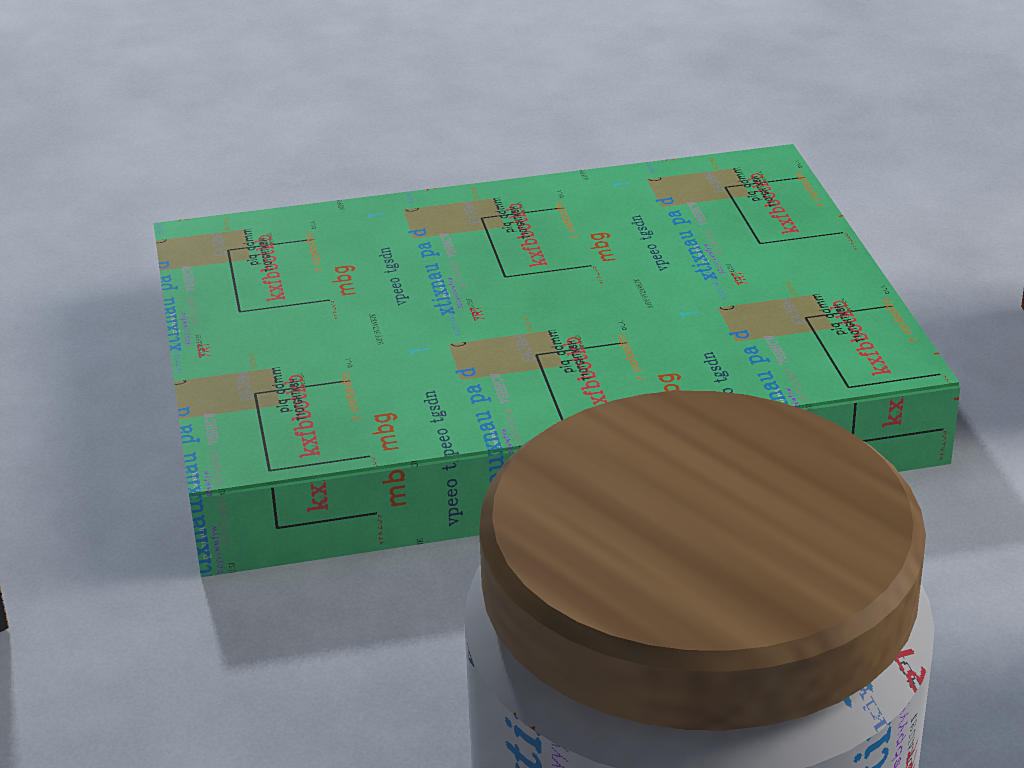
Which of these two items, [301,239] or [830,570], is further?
[301,239]

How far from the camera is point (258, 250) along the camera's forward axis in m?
0.55

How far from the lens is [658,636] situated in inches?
11.04

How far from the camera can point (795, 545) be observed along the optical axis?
0.970 ft

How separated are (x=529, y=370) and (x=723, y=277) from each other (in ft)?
0.22

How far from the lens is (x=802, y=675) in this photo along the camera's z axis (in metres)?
0.28

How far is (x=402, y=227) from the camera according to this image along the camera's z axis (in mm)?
563

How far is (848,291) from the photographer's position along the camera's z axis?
530 millimetres

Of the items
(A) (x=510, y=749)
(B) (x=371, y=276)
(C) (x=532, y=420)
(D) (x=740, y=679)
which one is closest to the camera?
(D) (x=740, y=679)

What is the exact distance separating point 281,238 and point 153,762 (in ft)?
0.58

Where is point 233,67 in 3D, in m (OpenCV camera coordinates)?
(-0.096, -0.110, 0.704)

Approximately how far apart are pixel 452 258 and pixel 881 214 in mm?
142

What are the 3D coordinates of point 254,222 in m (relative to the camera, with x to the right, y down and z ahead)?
(-0.072, -0.045, 0.567)

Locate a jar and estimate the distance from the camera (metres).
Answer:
[698,594], 0.287 metres

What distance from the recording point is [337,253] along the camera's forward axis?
1.811 feet

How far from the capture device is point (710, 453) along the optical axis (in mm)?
315

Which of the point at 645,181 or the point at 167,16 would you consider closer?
the point at 645,181

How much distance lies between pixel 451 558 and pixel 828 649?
21.0 cm
